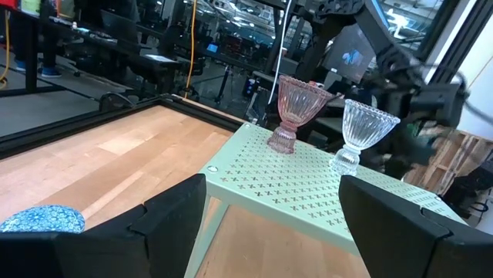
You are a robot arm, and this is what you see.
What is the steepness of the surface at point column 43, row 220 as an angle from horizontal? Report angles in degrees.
~4 degrees

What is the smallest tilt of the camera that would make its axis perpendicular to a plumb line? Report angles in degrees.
~20 degrees

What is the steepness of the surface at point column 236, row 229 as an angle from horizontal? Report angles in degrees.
~0 degrees

